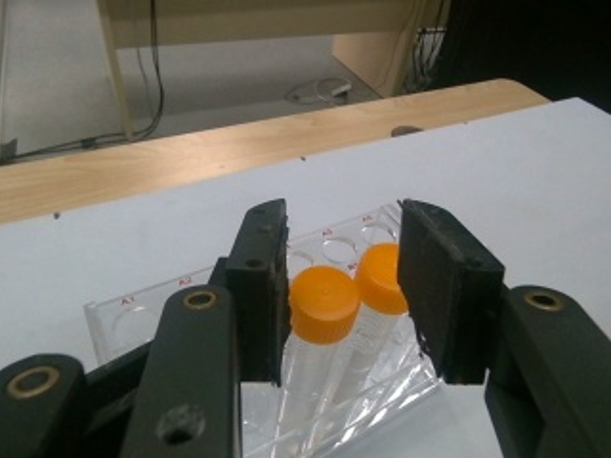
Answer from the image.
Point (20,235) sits 277 mm from the camera.
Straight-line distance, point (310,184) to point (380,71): 1755 mm.
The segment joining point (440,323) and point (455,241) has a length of 17 mm.
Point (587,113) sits 500 mm from the camera.
